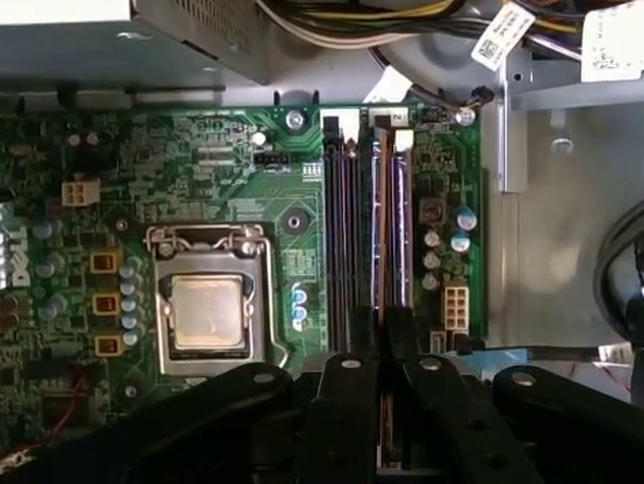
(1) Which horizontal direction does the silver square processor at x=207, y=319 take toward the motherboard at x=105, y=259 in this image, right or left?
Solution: Left
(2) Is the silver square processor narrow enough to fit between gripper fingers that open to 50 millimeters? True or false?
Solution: True
